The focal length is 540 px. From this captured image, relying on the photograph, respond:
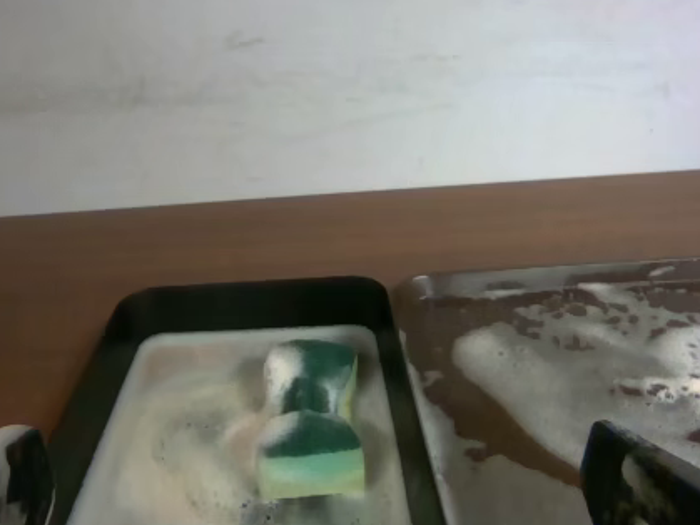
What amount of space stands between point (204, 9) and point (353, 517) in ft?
1.60

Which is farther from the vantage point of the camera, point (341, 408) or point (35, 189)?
point (35, 189)

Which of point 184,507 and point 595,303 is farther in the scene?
point 595,303

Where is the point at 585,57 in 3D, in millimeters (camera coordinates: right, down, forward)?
(252, -220, 593)

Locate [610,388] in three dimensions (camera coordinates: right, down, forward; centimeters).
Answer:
(16.3, 7.9, 34.7)

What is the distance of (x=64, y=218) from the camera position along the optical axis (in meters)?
0.61

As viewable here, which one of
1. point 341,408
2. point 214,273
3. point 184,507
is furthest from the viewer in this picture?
point 214,273

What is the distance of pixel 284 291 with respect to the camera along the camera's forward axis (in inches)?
15.54

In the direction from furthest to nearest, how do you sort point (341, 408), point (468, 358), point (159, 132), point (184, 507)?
1. point (159, 132)
2. point (468, 358)
3. point (341, 408)
4. point (184, 507)

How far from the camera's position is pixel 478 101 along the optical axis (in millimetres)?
607

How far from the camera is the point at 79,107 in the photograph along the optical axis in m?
0.57

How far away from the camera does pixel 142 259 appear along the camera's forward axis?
0.52 metres

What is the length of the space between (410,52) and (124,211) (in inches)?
14.42

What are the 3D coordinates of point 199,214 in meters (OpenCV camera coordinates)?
(-0.169, -0.053, 0.602)

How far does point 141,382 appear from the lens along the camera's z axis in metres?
0.35

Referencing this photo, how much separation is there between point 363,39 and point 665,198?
0.37m

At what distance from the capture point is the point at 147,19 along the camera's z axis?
53.6cm

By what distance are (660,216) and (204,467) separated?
505mm

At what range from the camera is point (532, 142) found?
0.64m

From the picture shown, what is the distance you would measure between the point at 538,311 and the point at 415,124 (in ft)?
0.92

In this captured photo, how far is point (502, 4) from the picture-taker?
559mm

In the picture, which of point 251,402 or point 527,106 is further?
point 527,106

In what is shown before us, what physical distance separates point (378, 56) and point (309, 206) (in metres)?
0.18
